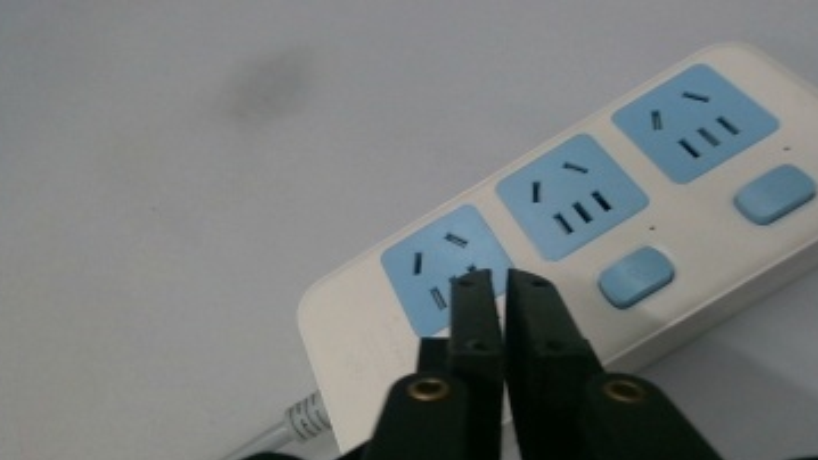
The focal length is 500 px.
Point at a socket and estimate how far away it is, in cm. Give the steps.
Pixel: (570, 194)
Opposite edges: (521, 226), (618, 166)
Span in the image = √((618 − 521)² + (226 − 166)²) = 114 px
Physical span ≈ 3.3 cm
Distance = focal length × physical span / span in the image = 500 × 3.3 / 114 = 14.5 cm
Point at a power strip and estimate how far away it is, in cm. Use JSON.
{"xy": [721, 178], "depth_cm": 13.4}
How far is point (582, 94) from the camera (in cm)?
19.7
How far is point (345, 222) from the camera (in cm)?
20.5
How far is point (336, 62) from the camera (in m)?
0.253
